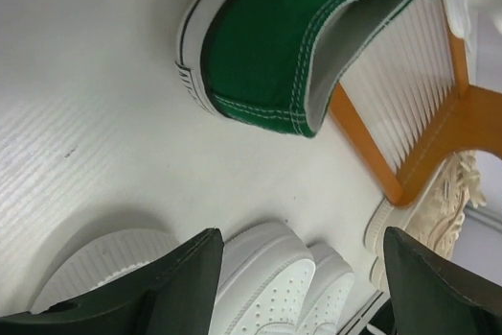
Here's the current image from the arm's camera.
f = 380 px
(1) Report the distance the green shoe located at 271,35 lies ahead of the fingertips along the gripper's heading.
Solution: 67 mm from the fingertips.
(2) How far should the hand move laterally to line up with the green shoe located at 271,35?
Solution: Something like 13 mm to the left.
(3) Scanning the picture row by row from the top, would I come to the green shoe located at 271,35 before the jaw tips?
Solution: Yes.
